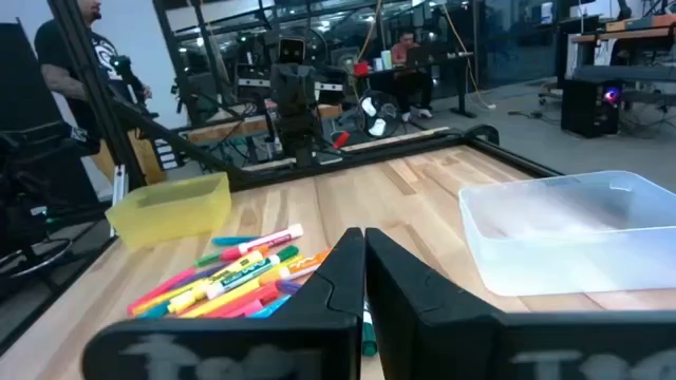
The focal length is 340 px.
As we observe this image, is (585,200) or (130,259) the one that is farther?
(130,259)

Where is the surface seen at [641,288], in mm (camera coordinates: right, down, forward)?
(266, 88, 297)

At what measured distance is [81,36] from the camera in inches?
24.19

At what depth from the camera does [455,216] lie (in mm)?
468

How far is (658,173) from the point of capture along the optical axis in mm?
2227

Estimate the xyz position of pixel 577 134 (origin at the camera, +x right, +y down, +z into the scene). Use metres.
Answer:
(2.261, -0.504, 3.199)

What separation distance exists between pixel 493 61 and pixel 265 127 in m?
4.096

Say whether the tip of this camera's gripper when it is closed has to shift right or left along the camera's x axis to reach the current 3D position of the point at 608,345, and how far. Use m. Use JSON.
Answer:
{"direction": "right", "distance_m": 0.018}

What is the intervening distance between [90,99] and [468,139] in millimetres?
772

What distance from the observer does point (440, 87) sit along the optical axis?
483.3cm

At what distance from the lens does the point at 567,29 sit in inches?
152.66

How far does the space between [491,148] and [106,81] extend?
0.758 m

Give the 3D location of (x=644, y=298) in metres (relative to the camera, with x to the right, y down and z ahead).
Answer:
(0.261, 0.093, 0.288)

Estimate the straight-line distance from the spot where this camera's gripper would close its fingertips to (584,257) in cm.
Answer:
28.0

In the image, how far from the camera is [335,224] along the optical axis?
1.673ft

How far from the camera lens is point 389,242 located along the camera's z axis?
0.096 m

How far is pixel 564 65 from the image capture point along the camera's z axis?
4.056 metres

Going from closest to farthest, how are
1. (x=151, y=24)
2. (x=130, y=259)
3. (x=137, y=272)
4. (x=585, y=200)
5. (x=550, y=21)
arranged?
(x=585, y=200) < (x=137, y=272) < (x=130, y=259) < (x=151, y=24) < (x=550, y=21)

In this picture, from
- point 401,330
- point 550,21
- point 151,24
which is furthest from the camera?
point 550,21

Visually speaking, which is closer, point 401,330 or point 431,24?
point 401,330

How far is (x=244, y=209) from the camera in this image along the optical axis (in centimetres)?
62.9

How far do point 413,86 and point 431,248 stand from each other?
451.3 centimetres

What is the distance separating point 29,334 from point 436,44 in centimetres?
472.8

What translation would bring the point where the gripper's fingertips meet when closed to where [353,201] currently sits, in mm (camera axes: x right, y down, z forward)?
(18, 3, 469)

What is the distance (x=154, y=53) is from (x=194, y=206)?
2798mm

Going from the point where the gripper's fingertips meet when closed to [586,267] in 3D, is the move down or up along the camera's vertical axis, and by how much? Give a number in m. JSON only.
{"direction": "down", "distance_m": 0.051}

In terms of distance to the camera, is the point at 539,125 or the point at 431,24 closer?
the point at 539,125
